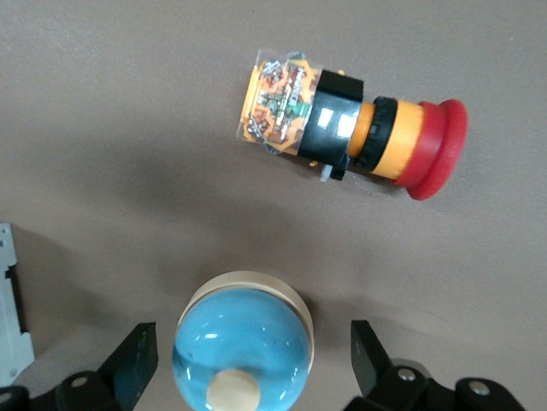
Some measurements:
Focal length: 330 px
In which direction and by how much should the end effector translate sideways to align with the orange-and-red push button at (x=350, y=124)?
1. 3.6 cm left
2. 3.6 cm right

2

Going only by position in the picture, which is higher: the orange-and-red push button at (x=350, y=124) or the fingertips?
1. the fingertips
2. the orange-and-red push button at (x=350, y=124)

2

